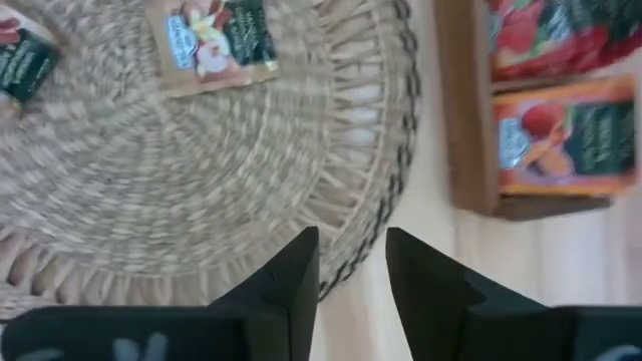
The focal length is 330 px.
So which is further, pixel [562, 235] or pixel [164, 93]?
pixel [562, 235]
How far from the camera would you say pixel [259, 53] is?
221 mm
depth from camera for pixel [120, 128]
217 mm
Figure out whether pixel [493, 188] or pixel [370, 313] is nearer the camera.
pixel [493, 188]
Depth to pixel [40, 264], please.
218 mm
